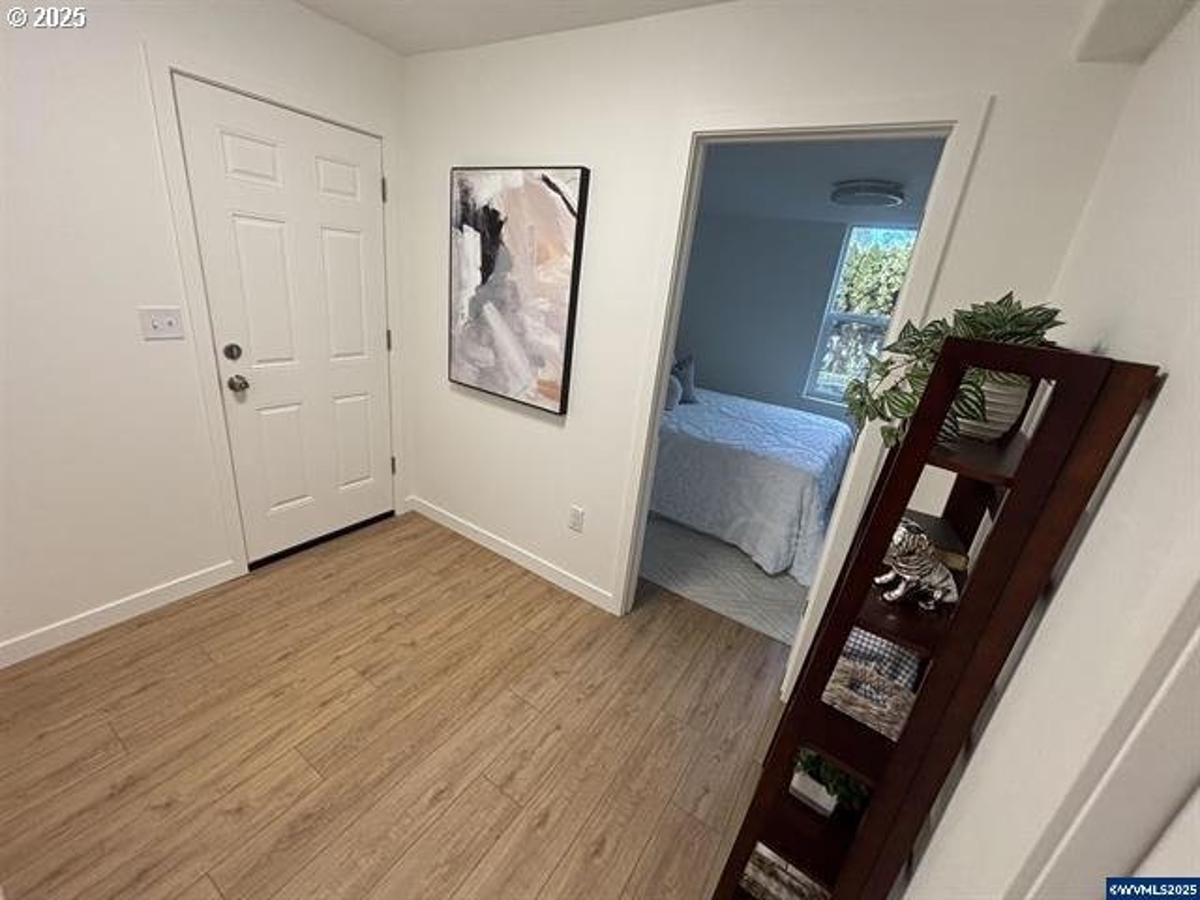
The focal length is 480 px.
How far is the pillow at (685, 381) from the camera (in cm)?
379.6
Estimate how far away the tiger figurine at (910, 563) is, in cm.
91.1
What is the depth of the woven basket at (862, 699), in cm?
104.5
